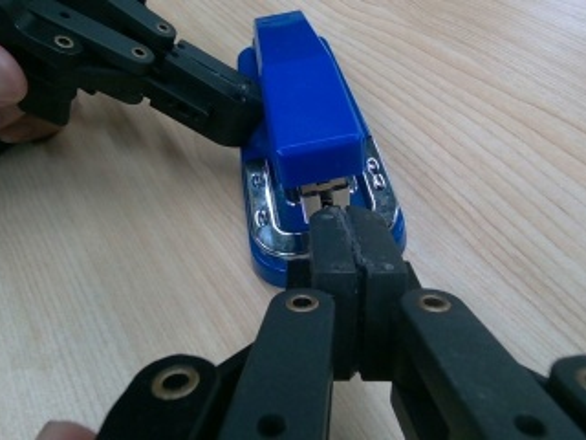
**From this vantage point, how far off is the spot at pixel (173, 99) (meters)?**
0.144 meters, roughly.

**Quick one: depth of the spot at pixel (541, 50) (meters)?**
Depth: 0.196 meters.

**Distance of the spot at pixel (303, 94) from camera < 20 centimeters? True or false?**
true

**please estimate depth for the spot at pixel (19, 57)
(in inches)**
The camera is 5.1 inches from the spot at pixel (19, 57).

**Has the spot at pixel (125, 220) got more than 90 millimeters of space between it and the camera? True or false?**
true

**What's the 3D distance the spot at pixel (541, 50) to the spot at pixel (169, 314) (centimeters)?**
Just about 21.5 centimeters.

